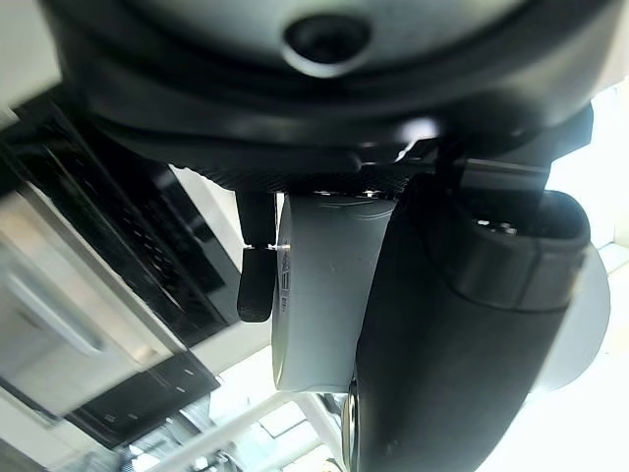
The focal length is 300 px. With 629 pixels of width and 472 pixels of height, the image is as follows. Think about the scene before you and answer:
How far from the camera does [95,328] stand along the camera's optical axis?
17.63 inches

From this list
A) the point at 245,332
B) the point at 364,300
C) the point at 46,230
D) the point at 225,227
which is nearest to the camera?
the point at 364,300

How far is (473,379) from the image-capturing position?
6.0 cm

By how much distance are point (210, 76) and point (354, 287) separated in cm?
6.2

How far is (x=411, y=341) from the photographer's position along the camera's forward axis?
6.2cm

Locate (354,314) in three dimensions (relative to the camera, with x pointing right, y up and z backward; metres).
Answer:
(0.007, -0.019, -0.086)

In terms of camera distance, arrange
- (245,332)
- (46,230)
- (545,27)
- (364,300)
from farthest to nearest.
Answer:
(245,332) > (46,230) > (364,300) > (545,27)

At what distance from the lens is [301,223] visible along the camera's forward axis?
0.091 m

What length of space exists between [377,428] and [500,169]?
2.55 inches

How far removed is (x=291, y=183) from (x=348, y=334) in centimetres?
4.8

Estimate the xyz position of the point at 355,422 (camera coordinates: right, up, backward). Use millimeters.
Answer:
(8, -49, -85)

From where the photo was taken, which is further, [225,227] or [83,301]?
[225,227]

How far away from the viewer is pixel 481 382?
6.0cm

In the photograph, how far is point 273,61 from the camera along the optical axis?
0.044 metres

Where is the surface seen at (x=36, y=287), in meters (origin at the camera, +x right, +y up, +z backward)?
(-0.395, -0.053, -0.397)

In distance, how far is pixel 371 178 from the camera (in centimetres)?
8.8

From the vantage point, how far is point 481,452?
0.068m

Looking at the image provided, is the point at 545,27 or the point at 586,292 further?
the point at 586,292

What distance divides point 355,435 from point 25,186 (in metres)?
0.488

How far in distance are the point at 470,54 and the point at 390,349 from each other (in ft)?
0.188

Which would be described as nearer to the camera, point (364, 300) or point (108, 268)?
point (364, 300)

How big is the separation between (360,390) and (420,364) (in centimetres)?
2.6

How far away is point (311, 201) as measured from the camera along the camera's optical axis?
0.095m
